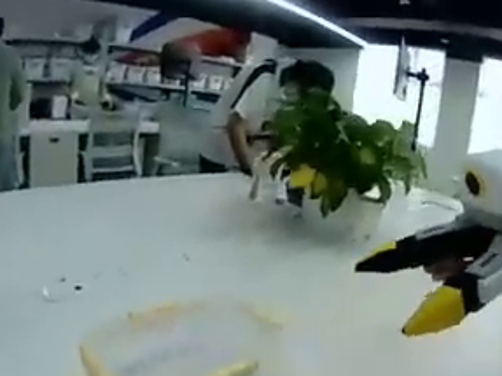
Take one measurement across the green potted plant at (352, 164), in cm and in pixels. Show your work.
True size ≈ 34.0 cm
Edges: (272, 135), (410, 186)
Size in the image = √((410 - 272)² + (186 - 135)²) = 147 px
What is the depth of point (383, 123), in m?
0.76
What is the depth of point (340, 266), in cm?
70.8
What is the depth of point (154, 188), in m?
1.09
